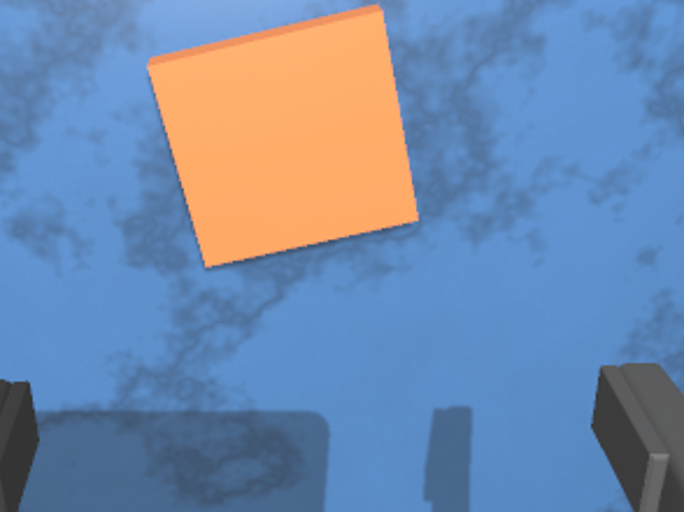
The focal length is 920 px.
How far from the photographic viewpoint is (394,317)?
0.226 meters

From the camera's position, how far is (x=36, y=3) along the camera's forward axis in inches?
6.99

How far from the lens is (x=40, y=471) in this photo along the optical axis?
237mm

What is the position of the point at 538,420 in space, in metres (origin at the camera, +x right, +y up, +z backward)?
(0.050, -0.042, -0.248)

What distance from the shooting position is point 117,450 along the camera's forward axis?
0.775 feet

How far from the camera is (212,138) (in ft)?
0.627

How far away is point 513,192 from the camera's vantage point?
0.700 feet

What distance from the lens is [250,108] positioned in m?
0.189

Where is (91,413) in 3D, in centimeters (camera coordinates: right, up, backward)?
(-6.3, -3.9, -23.0)

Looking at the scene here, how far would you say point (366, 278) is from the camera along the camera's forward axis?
0.722ft
